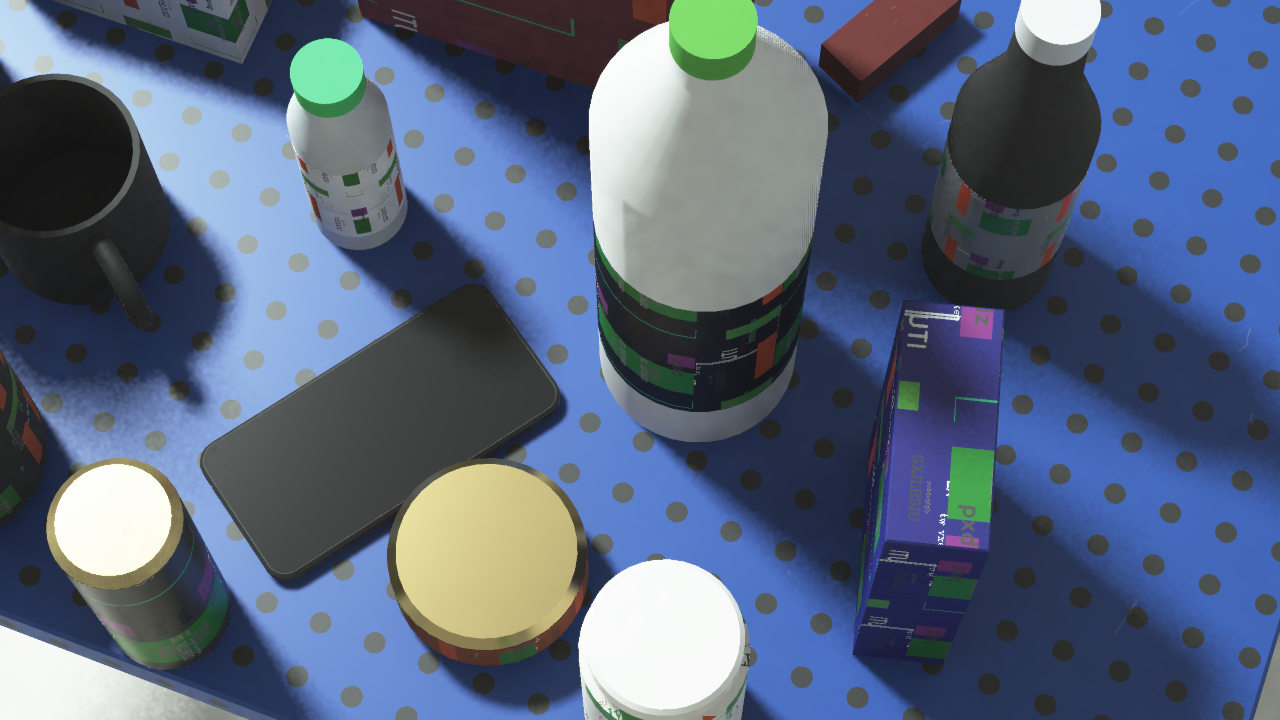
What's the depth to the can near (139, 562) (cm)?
About 101.0 centimeters.
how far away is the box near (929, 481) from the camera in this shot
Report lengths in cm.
About 98.4 centimeters.
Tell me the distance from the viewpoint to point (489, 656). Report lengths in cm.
About 111.3 centimeters.
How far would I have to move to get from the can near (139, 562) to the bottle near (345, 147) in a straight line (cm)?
About 20.5 centimeters.
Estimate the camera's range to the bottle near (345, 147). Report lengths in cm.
About 110.8 centimeters.
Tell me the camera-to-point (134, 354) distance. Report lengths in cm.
About 118.4 centimeters.
